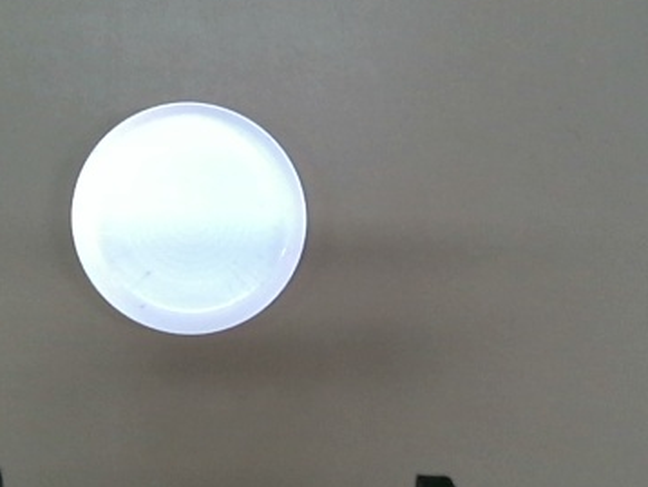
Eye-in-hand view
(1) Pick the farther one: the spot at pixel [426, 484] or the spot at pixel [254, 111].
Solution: spot at pixel [254, 111]
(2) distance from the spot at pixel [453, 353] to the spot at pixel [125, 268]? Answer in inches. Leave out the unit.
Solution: 11.2
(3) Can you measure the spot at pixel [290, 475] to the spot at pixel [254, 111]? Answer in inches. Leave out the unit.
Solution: 12.3
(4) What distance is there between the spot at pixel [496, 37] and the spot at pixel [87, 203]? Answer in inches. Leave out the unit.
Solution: 13.8
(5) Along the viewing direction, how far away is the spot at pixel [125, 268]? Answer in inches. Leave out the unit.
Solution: 21.9
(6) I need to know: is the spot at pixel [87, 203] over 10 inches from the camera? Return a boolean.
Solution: True
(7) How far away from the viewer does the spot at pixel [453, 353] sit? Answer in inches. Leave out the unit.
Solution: 23.9
